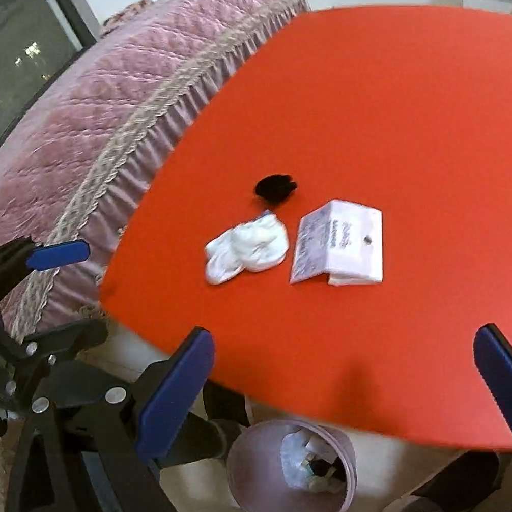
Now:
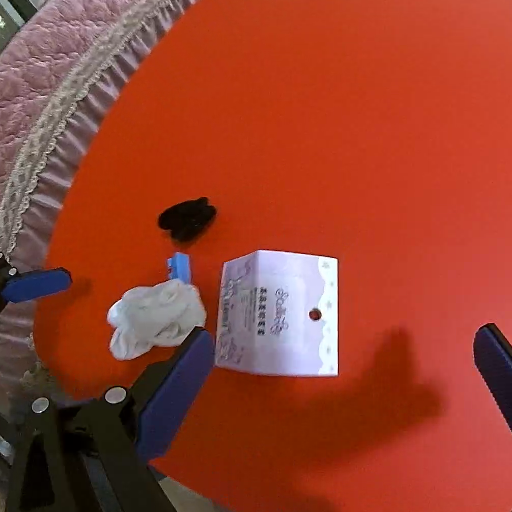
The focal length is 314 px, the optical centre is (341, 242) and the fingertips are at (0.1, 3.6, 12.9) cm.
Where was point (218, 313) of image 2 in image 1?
[295, 248]
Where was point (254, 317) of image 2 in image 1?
[328, 237]
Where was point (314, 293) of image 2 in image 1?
[367, 227]
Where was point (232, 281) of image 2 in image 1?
[309, 224]
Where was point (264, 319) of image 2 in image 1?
[335, 237]
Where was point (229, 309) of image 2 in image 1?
[306, 241]
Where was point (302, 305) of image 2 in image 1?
[360, 233]
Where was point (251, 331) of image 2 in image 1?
[325, 246]
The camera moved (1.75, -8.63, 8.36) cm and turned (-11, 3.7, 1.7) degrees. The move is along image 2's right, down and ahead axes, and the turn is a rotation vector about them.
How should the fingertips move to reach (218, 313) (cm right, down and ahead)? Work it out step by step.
Match in image 1: (295, 248)
Lens distortion: large, but it mostly cancels out here
Corrected for the turn = (295, 248) rotated by (11, -3.7, -1.7) degrees = (272, 189)
Shift in y = 189 − 313 = -124 px
Pixels from centre = 189 − 242 = -53 px
Depth = (focal length × move down − pixels from centre × move ahead) / shift = (314 × (-8.63) − (-53) × 8.36) / (-124) = (-2709.82 − (-443.08)) / (-124) = -2266.74 / (-124) = 18.3 cm
Right of the camera ≈ -7.8 cm
Down from the camera ≈ 4.5 cm
Offset = (right, down, depth) − fingertips = (-7.8, 4.5, 18.3) − (0.1, 3.6, 12.9) = (-7.9, 0.9, 5.4) cm
Between the fingers? no
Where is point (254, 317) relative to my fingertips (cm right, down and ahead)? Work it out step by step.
Match in image 1: (328, 237)
Lens distortion: small
Corrected for the turn = (328, 237) rotated by (11, -3.7, -1.7) degrees = (306, 176)
Shift in y = 176 − 317 = -141 px
Pixels from centre = 176 − 242 = -66 px
Depth = (focal length × move down − pixels from centre × move ahead) / shift = (314 × (-8.63) − (-66) × 8.36) / (-141) = (-2709.82 − (-551.76)) / (-141) = -2158.06 / (-141) = 15.3 cm
Right of the camera ≈ -4.4 cm
Down from the camera ≈ 3.9 cm
Offset = (right, down, depth) − fingertips = (-4.4, 3.9, 15.3) − (0.1, 3.6, 12.9) = (-4.5, 0.3, 2.4) cm
Between the fingers? no
